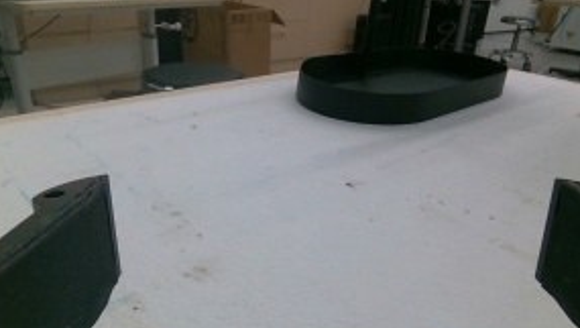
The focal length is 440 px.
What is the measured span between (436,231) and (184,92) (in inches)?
12.87

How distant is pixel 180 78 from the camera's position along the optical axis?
4.224 ft

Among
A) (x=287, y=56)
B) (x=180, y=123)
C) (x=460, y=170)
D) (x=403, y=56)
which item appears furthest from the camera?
(x=287, y=56)

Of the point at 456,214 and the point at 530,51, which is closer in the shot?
the point at 456,214

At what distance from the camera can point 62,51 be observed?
5.883 feet

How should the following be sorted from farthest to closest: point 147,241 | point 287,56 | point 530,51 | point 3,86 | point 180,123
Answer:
point 530,51 → point 287,56 → point 3,86 → point 180,123 → point 147,241

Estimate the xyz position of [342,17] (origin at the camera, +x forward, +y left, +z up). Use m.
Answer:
(3.393, -0.403, 1.118)

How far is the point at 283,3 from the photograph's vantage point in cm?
296.9

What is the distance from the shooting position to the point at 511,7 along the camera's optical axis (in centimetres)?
410.8

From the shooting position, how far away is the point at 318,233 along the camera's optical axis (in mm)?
245

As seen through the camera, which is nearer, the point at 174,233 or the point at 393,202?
the point at 174,233

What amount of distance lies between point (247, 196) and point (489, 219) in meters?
0.15

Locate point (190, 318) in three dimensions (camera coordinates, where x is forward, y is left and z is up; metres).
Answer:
(0.180, 0.041, -0.064)

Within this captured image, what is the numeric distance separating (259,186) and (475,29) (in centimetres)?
411.7

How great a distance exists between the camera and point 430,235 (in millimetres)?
248

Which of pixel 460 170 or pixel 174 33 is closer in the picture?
pixel 460 170

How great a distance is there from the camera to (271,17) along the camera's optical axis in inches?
93.61

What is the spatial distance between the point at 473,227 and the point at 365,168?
9.2 centimetres

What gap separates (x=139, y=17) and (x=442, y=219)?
199.2 cm

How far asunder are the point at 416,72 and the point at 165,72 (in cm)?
92.6

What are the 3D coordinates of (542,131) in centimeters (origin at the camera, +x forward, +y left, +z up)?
(42.7, -24.3, 3.1)

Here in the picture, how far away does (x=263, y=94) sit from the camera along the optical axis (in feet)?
1.60

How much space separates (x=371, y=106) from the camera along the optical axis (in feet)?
1.34
